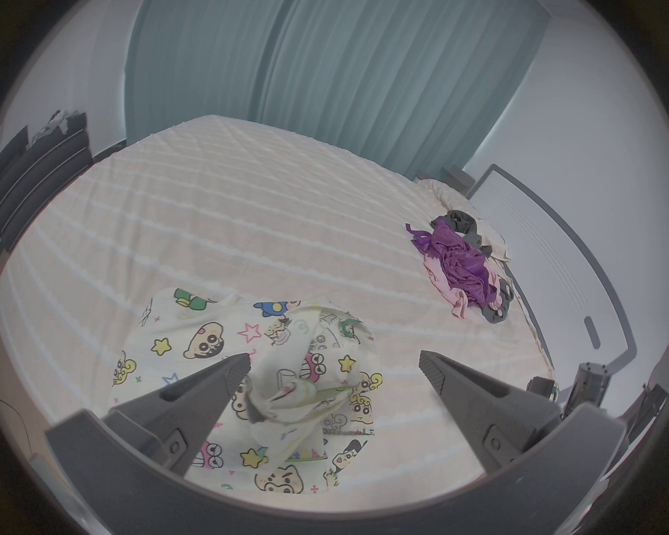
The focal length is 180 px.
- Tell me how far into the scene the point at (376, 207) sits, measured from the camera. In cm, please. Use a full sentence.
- The point at (376, 207) sits 60.8 cm from the camera.
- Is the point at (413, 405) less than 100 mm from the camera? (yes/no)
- no
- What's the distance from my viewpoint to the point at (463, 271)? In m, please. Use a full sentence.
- The point at (463, 271) has a depth from the camera of 0.437 m.
